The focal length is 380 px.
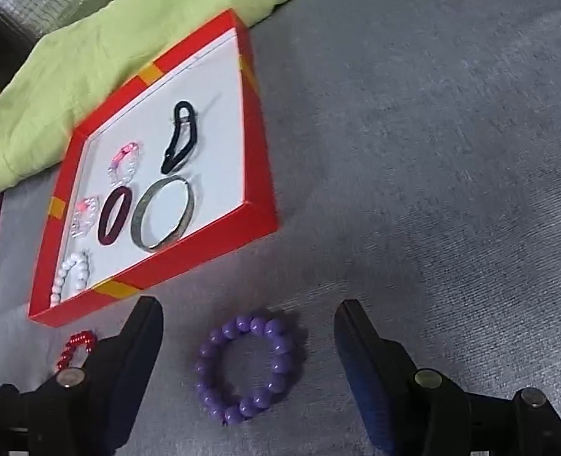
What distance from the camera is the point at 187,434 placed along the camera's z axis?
180 mm

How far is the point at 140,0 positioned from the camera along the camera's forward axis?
1.276ft

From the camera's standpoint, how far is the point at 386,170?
19.5 centimetres

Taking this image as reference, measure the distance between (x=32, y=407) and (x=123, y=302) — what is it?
0.214 meters

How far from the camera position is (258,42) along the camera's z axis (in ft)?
1.126

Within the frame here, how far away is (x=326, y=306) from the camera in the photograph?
17.7 centimetres

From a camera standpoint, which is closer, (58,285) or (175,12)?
(58,285)

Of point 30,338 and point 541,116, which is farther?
point 30,338

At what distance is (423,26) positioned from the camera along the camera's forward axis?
230 millimetres

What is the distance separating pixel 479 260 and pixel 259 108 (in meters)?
0.196

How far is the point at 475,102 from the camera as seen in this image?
181mm

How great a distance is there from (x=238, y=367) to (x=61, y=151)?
0.417 metres

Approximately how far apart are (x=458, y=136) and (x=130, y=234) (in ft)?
0.822

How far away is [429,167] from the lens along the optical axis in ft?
0.594

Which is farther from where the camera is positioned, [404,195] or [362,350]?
[404,195]

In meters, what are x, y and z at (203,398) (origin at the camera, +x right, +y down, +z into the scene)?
(-0.038, 0.089, 0.180)

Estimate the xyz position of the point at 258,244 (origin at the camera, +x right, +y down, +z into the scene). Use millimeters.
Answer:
(-13, 9, 218)

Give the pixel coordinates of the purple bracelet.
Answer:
(248,367)
